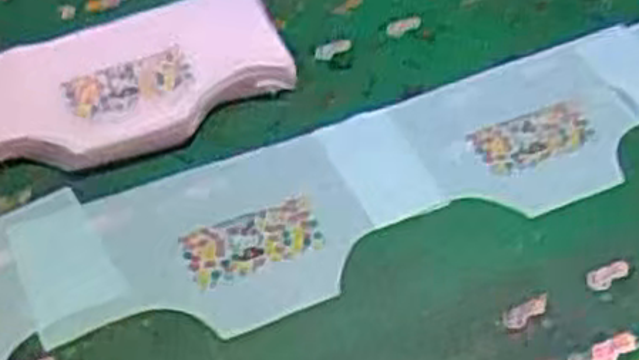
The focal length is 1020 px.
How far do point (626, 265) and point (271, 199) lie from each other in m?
0.268

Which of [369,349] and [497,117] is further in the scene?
[497,117]

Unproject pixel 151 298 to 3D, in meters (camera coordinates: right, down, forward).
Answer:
(-0.118, 0.082, 0.728)

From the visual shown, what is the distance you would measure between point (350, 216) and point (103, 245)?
0.600 ft

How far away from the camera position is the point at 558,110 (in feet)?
2.791

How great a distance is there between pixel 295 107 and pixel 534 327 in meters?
0.280

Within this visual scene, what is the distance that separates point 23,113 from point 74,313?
0.207 metres

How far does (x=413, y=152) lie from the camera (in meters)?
0.819

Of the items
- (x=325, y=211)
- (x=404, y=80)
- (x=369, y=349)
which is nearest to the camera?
(x=369, y=349)

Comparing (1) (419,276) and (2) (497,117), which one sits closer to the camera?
(1) (419,276)

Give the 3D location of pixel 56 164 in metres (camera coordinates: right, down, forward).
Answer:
(-0.207, -0.013, 0.809)

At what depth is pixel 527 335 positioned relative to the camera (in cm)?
70.6

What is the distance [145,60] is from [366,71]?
190 millimetres

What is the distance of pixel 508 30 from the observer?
3.063 ft

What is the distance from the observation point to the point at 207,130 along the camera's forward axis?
836mm

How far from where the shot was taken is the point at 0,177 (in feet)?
2.627

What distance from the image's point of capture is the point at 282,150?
2.703ft

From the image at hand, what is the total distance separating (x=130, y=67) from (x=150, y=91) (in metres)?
0.030

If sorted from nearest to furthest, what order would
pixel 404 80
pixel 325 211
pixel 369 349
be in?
pixel 369 349 < pixel 325 211 < pixel 404 80

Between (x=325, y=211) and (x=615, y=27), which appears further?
(x=615, y=27)

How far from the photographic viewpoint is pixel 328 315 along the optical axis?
722 mm

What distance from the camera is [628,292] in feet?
2.394

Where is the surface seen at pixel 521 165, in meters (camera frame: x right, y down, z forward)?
(0.162, -0.012, 0.813)
